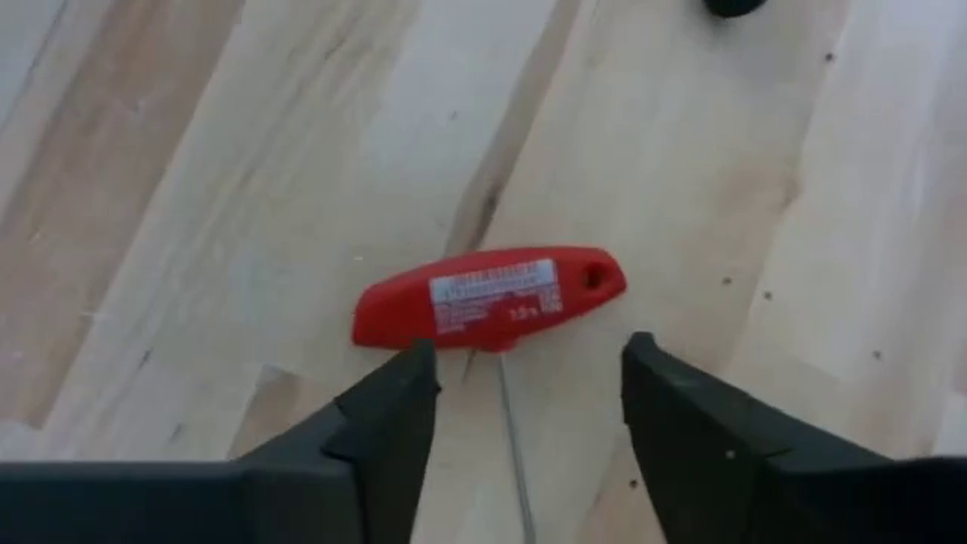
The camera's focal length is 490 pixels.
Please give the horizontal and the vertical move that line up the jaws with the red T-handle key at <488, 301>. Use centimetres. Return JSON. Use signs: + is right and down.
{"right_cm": -1.0, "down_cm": -0.4}

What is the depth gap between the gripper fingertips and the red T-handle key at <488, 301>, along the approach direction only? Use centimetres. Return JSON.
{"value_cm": 2.5}

